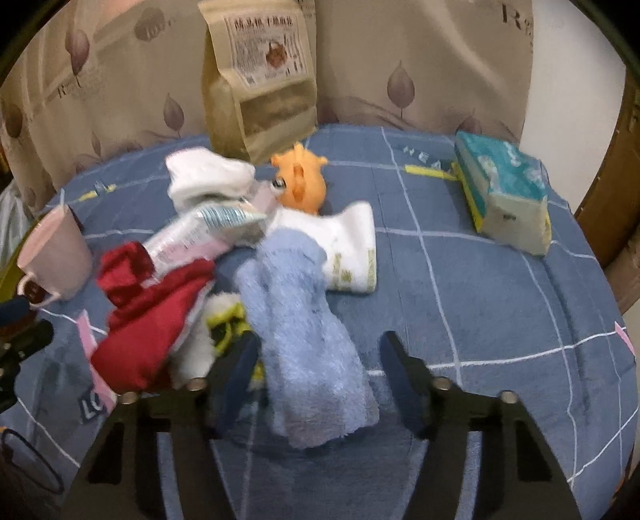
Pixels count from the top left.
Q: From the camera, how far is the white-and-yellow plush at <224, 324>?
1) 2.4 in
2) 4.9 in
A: 2
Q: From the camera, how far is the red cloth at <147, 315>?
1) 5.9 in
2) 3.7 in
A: 2
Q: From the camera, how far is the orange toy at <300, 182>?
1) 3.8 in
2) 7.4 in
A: 2
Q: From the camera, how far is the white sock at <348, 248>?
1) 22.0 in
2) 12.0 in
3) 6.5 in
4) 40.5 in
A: 3
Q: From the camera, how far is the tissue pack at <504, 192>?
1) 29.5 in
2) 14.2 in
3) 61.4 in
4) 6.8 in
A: 4
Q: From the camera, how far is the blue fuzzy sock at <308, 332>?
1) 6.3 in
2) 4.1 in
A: 2
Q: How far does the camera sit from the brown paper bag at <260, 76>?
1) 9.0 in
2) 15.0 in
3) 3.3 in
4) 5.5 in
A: 1
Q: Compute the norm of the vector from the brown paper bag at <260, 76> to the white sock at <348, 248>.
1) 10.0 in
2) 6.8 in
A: 1
